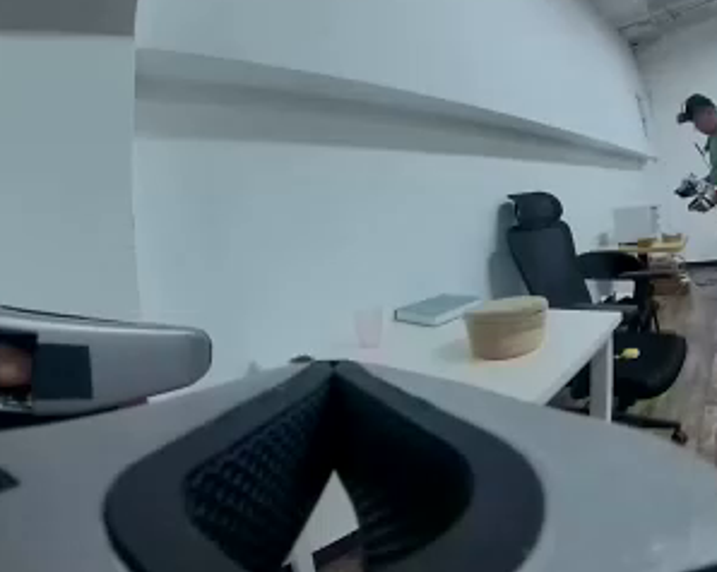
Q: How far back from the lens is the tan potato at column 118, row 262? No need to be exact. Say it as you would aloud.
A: Not in view.
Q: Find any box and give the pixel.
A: column 504, row 328
